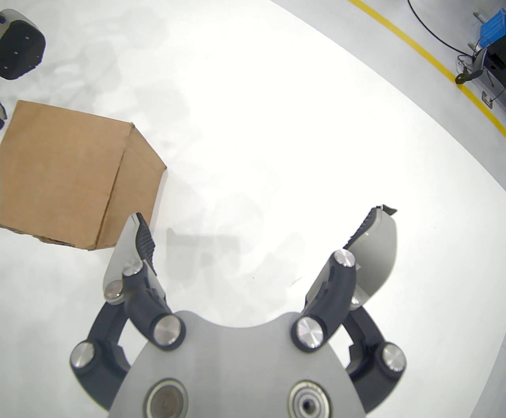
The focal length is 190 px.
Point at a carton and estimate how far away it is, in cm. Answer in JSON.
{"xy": [75, 174], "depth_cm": 11.1}
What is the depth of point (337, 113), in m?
0.23
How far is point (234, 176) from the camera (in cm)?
20.7
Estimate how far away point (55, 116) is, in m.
0.11
